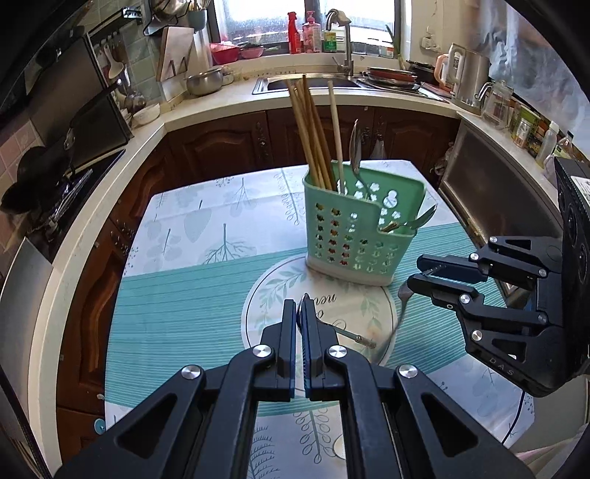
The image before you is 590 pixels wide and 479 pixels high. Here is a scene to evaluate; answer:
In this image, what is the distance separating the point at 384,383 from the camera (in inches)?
2.52

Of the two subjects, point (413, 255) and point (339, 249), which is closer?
point (339, 249)

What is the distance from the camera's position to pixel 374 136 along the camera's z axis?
75.6 centimetres

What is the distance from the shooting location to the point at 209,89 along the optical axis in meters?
0.771

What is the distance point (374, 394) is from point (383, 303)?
24.5cm

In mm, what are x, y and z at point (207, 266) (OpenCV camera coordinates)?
(-135, 28, 337)

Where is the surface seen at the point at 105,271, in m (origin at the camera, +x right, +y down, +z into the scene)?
(-0.405, 0.049, 0.360)

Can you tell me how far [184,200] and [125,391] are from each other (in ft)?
1.307

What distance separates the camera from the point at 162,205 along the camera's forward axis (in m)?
0.452

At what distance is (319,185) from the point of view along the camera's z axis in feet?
0.810

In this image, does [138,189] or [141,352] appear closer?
[141,352]

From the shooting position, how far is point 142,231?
1.322 ft

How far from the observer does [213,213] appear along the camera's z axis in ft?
1.355

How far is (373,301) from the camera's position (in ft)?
0.931

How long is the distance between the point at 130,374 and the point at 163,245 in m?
0.239

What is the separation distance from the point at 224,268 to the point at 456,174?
99.1 centimetres

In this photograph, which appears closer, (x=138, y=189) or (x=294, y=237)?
(x=294, y=237)

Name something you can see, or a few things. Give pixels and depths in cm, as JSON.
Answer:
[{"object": "sink", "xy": [313, 83], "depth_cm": 79.9}, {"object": "green perforated utensil holder", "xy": [361, 228], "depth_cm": 22.8}]
